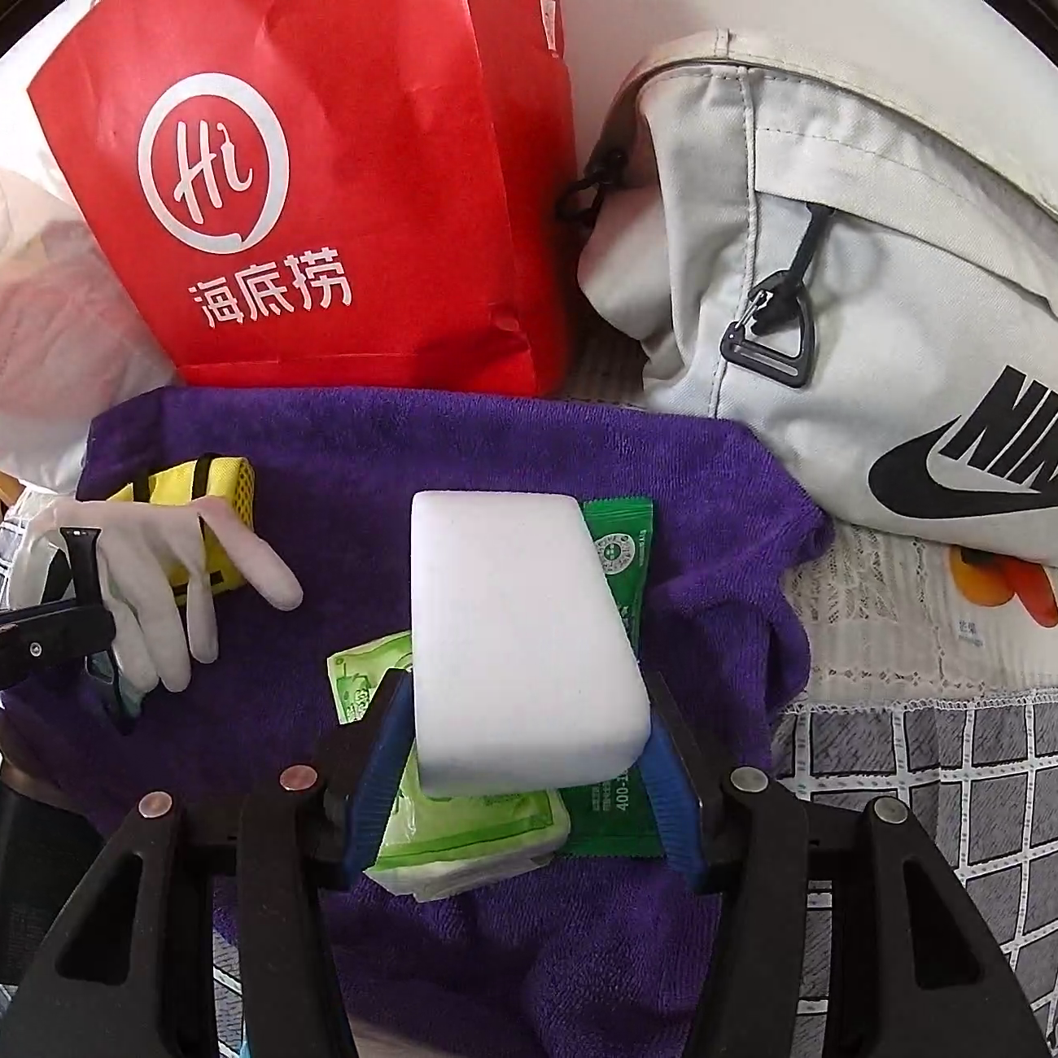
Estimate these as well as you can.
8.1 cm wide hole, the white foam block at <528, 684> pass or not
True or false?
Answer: true
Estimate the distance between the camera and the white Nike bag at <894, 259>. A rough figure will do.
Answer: Close to 10 cm.
